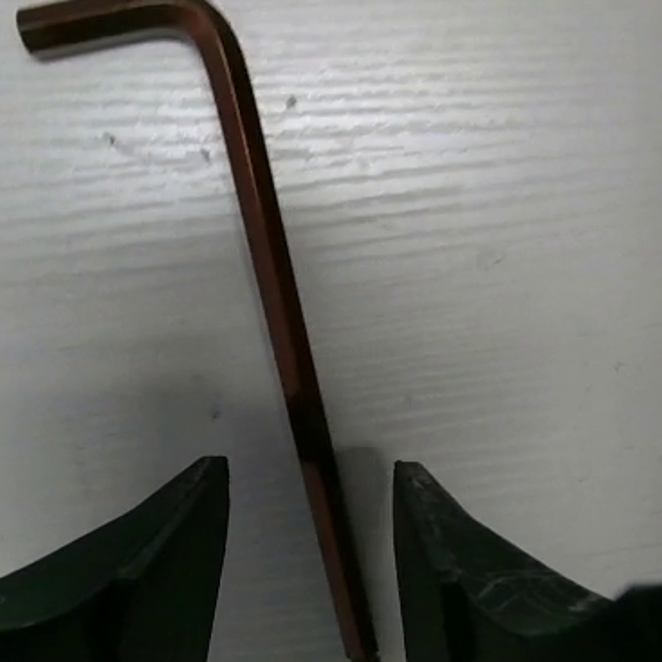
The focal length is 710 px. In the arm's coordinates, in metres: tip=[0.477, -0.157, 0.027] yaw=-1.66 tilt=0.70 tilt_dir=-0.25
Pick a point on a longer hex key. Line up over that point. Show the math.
Longer hex key: pixel (116, 15)
Where the gripper would land: (302, 461)
Offset right in the picture ≈ -0.035 m
Offset up in the picture ≈ 0.091 m
Picture right, in the arm's axes = (cos(yaw), sin(yaw)) = (cos(-1.66), sin(-1.66)) = (-0.089, -0.996)
Picture up, in the arm's axes = (-sin(yaw), cos(yaw)) = (0.996, -0.089)
Move = offset right · picture right + offset up · picture up = -0.035 · (-0.089, -0.996) + 0.091 · (0.996, -0.089) = (0.094, 0.027) m
Target = tip + move = (0.477, -0.157) + (0.094, 0.027) = (0.571, -0.130) m
Distance to move = √(0.094² + 0.027²) = 0.098 m
Lined up before the move (within 0.02 m)? 0.098 ≥ 0.02, so no
